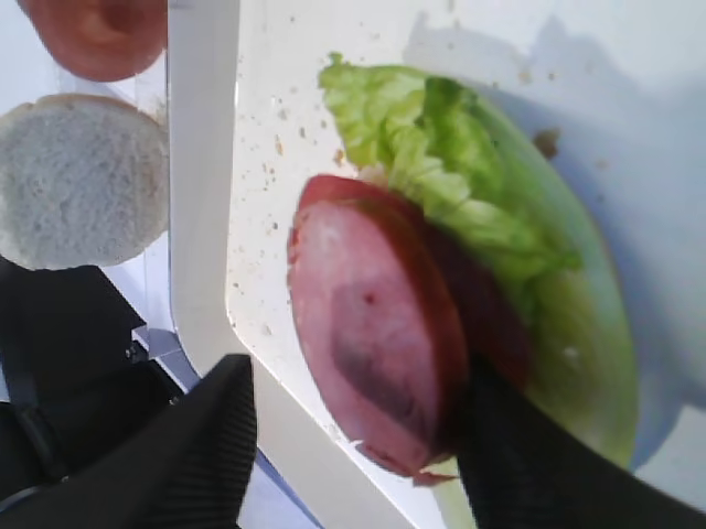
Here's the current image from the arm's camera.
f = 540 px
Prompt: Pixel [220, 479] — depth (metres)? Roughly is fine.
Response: 0.10 metres

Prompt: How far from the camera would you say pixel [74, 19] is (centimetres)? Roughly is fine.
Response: 19 centimetres

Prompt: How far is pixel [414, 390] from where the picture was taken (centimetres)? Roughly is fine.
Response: 11 centimetres

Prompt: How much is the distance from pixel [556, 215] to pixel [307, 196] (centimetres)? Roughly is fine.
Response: 6 centimetres

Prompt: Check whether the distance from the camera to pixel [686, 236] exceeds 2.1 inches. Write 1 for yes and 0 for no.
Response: 1

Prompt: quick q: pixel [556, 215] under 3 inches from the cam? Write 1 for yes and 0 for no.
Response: 0

